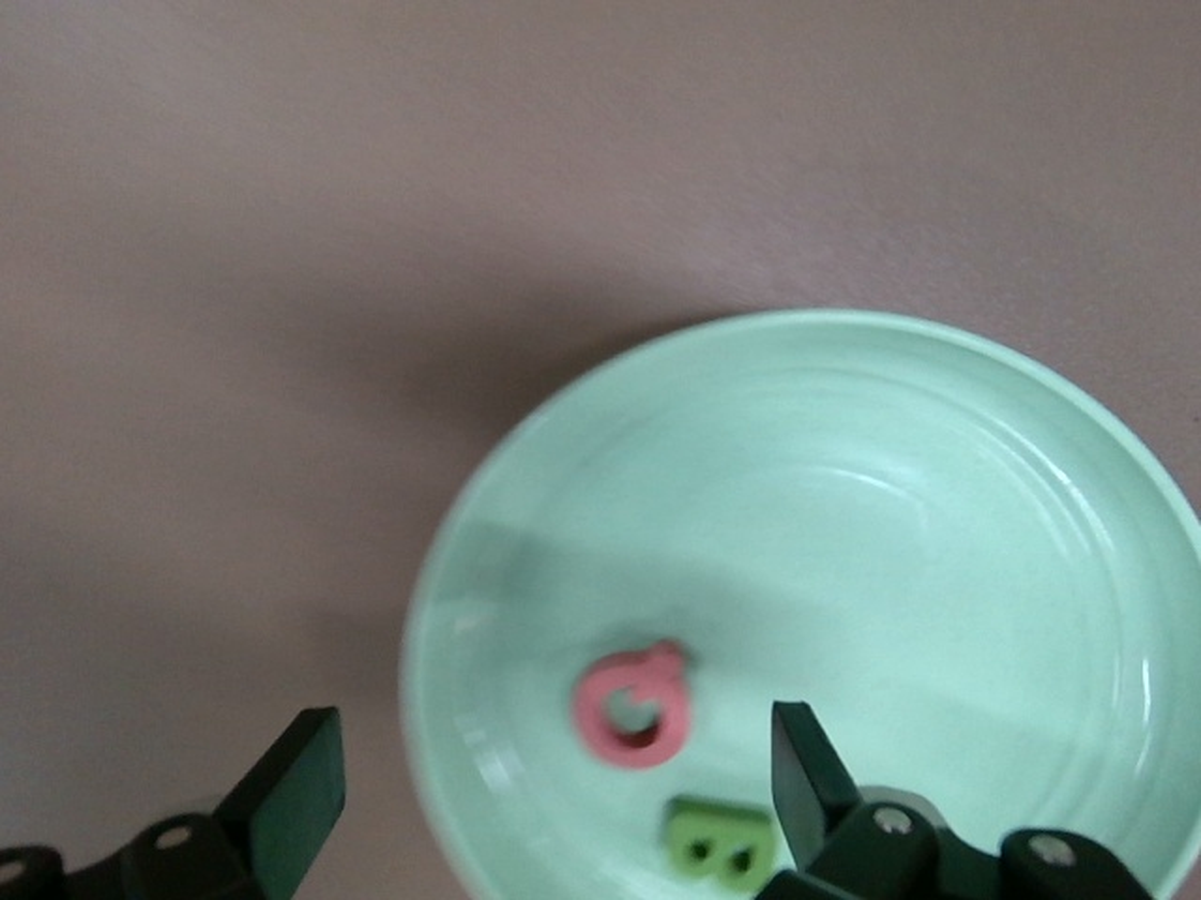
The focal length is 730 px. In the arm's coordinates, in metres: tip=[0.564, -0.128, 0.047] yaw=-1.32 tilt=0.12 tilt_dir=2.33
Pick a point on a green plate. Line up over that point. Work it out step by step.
Green plate: at (882, 524)
Where the gripper would land: (579, 643)
Gap right in the picture ≈ 0.080 m
Gap up in the picture ≈ 0.035 m
Picture right, in the arm's axes = (cos(yaw), sin(yaw)) = (cos(-1.32), sin(-1.32)) = (0.248, -0.969)
Picture up, in the arm's axes = (-sin(yaw), cos(yaw)) = (0.969, 0.248)
Move = gap right * picture right + gap up * picture up = 0.080 * (0.248, -0.969) + 0.035 * (0.969, 0.248) = (0.054, -0.069) m
Target = tip + move = (0.564, -0.128) + (0.054, -0.069) = (0.618, -0.197) m
Length of the move = sqrt(0.054^2 + (-0.069)^2) = 0.088 m
Lined up already (within 0.02 m)? 0.088 >= 0.02, so no
